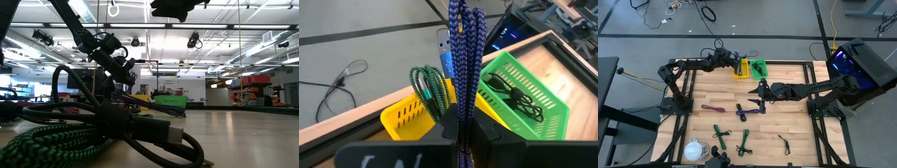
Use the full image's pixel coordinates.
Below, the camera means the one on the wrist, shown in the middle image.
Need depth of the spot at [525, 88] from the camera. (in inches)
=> 11.2 inches
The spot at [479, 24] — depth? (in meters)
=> 0.073 meters
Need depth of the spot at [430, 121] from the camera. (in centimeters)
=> 20.4 centimeters
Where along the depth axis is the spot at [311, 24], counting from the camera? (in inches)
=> 44.6 inches
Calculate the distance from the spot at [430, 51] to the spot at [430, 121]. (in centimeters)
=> 134.5 centimeters
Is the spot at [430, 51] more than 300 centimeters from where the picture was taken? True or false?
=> false
